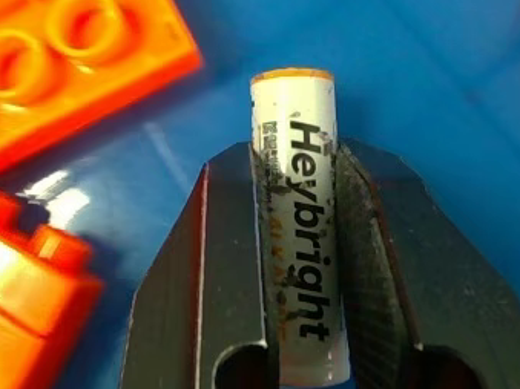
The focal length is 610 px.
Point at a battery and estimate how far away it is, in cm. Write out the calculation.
Location: (296, 201)
Opposite edges: (290, 69), (307, 386)
Apparent span = sqrt((307 - 290)^2 + (386 - 69)^2) = 317 px
Real span: about 4.9 cm
Depth = focal length * real span / apparent span = 610 * 4.9 / 317 = 9.4 cm
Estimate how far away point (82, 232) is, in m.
0.115
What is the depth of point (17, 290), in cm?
9.7
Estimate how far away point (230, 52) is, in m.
0.122
